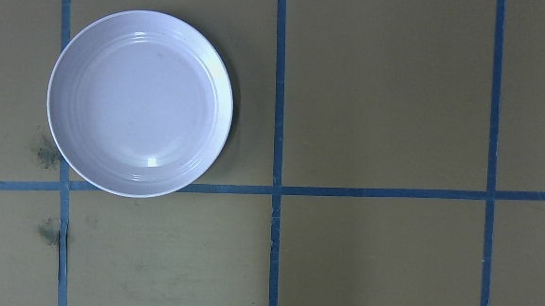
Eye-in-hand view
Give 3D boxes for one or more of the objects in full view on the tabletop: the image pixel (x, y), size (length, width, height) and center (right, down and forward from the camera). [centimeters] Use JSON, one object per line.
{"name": "white plate", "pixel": [139, 102], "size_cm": [19.2, 19.2, 2.3], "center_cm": [-14.2, -5.2, 47.3]}

